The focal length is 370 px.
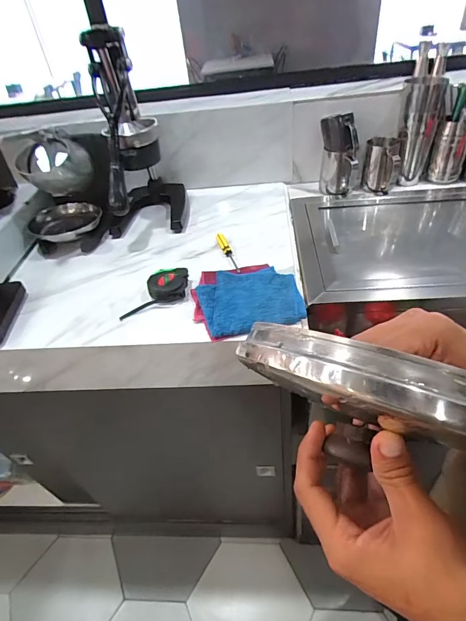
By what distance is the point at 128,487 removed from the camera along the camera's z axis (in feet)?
3.70

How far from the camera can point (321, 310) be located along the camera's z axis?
64.7 cm

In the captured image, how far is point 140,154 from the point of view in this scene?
78.0cm

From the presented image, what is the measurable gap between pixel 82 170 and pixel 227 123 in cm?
35.9

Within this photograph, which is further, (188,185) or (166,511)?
(166,511)

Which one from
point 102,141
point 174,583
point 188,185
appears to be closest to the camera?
point 102,141

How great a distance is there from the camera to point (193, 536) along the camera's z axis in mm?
1244

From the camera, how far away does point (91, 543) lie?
1247mm

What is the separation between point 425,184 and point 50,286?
884 millimetres

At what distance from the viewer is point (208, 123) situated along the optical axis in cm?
89.1

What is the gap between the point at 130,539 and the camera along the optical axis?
1.24 m

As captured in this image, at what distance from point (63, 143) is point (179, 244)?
0.31 m

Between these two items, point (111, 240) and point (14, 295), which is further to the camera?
point (111, 240)

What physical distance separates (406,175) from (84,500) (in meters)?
1.38

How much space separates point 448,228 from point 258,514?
1.00m

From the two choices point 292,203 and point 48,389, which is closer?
point 48,389

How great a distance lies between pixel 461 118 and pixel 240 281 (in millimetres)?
619

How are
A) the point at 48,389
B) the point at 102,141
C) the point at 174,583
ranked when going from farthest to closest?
the point at 174,583, the point at 102,141, the point at 48,389

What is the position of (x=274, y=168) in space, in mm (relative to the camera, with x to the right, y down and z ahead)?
(110, -371, 972)

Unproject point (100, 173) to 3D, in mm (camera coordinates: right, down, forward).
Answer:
(-312, -324, 879)

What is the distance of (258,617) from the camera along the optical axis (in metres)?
1.08

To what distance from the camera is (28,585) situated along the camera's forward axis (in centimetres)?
116.8

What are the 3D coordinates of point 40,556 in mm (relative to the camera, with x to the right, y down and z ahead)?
(-636, 814, 1229)
